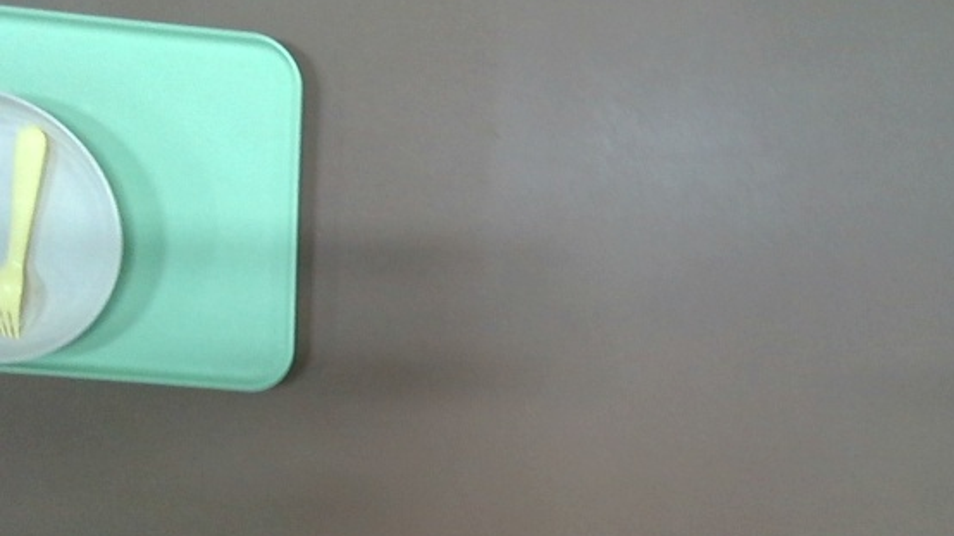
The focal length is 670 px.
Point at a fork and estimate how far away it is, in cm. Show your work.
Position in the image: (28, 140)
Opposite edges: (7, 337), (33, 126)
Size in pixels = √((33 − 7)² + (337 − 126)²) = 213 px
Physical size ≈ 15.9 cm
Distance = focal length × physical size / size in pixels = 670 × 15.9 / 213 = 50.0 cm
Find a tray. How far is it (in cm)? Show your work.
Position in the image: (185, 112)
Opposite edges: (141, 382), (152, 23)
Size in pixels = √((152 − 141)² + (382 − 23)²) = 359 px
Physical size ≈ 26.9 cm
Distance = focal length × physical size / size in pixels = 670 × 26.9 / 359 = 50.2 cm
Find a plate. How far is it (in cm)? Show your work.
Position in the image: (74, 255)
Opposite edges: (61, 124), (61, 347)
Size in pixels = 347 − 124 = 223 px
Physical size ≈ 16.7 cm
Distance = focal length × physical size / size in pixels = 670 × 16.7 / 223 = 50.2 cm
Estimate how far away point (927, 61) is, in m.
0.503
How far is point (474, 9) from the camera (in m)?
0.485
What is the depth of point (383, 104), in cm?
49.5
